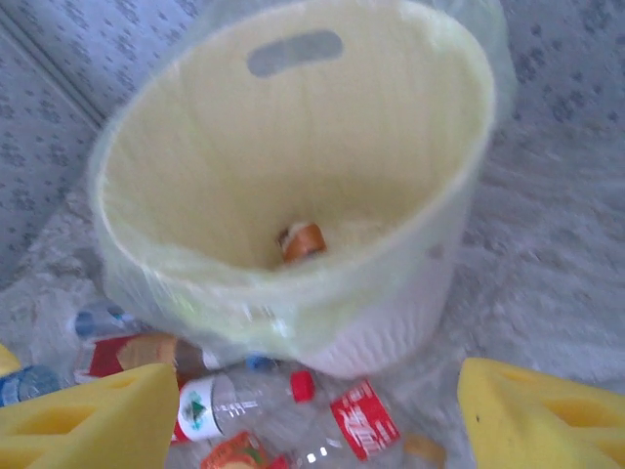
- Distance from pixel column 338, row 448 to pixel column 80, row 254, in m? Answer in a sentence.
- The direct distance between pixel column 80, row 254 and pixel column 338, row 448 works out to 0.535 metres.
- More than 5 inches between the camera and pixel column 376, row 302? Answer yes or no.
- yes
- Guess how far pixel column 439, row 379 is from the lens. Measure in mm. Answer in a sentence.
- Pixel column 439, row 379 lies at roughly 410 millimetres from the camera.
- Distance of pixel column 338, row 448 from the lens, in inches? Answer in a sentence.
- Pixel column 338, row 448 has a depth from the camera of 15.7 inches.
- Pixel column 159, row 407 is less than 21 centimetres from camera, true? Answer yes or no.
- yes
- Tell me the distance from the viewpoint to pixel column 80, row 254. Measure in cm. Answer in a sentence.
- Pixel column 80, row 254 is at a depth of 65.5 centimetres.
